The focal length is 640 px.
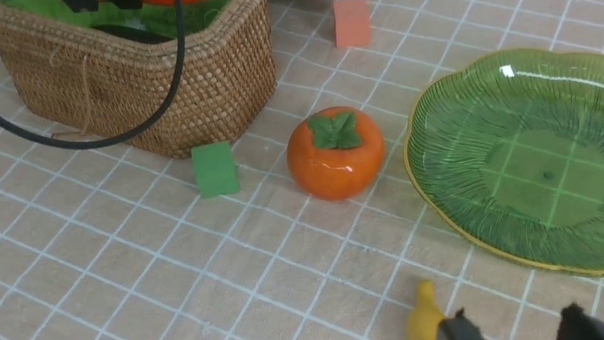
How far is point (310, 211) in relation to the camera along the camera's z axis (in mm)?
571

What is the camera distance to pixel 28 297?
527 millimetres

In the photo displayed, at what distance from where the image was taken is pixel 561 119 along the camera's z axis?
24.41 inches

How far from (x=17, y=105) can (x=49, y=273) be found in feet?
0.785

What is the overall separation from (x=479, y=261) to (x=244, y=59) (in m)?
0.271

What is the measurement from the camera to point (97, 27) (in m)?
0.646

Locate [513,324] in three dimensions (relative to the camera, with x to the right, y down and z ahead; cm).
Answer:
(15.9, 11.7, 48.8)

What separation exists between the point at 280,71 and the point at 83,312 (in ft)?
1.084

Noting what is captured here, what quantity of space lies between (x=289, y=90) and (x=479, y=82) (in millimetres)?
189

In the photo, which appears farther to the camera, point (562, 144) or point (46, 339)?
point (562, 144)

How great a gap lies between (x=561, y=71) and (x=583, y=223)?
0.510ft

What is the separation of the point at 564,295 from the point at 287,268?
21.6 cm

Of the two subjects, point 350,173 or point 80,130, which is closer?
point 350,173

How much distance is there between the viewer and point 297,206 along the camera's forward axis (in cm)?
57.6

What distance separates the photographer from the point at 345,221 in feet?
1.843

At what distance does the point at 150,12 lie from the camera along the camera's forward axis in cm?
65.5

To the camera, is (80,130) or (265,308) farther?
(80,130)

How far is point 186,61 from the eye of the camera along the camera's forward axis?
54.1cm

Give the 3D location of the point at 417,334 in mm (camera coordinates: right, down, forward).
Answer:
(83, 118, 458)

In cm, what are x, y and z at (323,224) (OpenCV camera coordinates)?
(1.9, 4.8, 56.1)

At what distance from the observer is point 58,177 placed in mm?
617
